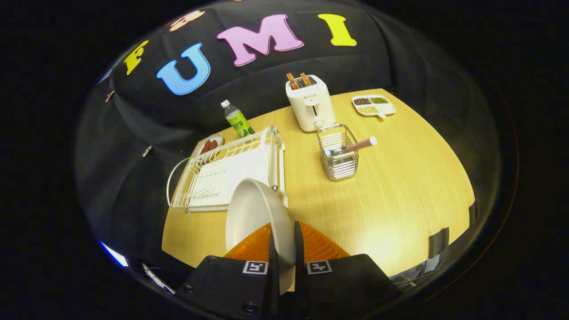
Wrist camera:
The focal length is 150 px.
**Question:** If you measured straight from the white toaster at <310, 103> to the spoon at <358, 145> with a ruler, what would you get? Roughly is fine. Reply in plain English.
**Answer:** Best guess: 8 in.

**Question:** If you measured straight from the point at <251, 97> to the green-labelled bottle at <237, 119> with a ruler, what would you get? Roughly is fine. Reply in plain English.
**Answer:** Best guess: 11 in.

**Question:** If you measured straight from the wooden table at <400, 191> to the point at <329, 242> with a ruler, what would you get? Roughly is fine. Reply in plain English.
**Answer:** Best guess: 10 in.

